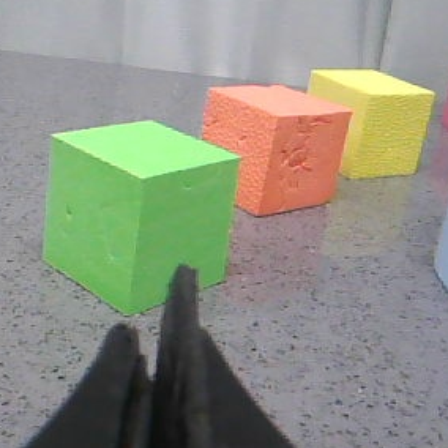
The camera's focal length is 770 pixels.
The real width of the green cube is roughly 3.2 inches.
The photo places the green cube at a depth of 11.9 inches.
